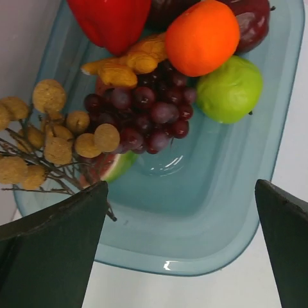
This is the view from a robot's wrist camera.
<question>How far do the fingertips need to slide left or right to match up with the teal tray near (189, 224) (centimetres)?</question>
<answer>1.1 cm to the right</answer>
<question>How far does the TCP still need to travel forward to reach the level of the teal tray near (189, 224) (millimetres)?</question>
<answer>51 mm</answer>
